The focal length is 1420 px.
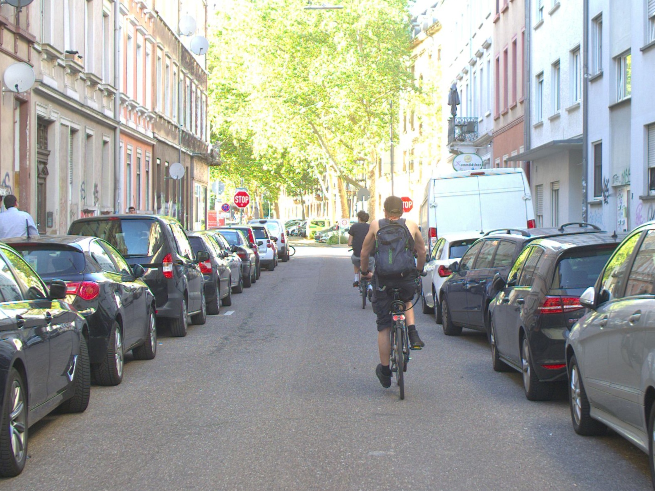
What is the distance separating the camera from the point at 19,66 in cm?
2714

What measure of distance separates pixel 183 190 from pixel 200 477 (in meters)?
47.0

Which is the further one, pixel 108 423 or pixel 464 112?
pixel 464 112

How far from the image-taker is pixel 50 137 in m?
29.9

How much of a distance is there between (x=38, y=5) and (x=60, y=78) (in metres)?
4.21

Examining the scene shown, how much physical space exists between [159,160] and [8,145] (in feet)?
69.1

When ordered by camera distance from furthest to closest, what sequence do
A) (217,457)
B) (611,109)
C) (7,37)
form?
(611,109), (7,37), (217,457)

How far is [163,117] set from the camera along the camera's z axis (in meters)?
48.7

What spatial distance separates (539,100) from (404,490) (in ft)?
108

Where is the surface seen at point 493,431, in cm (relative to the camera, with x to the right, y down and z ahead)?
(125, 140, 1071)

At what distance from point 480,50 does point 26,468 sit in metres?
52.8

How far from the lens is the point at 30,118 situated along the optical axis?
29071mm

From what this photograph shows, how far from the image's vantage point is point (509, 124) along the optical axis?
48322 mm

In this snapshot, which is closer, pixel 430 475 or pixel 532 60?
pixel 430 475

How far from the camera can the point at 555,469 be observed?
29.7ft

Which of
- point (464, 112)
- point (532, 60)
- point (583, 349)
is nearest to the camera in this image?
point (583, 349)

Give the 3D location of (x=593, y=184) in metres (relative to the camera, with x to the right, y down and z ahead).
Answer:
(6.31, -1.43, 33.57)

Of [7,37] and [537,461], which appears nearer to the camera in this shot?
[537,461]

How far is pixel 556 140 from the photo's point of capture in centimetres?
3761

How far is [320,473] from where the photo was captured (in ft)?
28.1

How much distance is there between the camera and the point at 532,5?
42.2 metres

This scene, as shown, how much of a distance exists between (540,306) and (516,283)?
6.97 feet

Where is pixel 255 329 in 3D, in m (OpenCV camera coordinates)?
(-1.04, 1.22, 20.68)
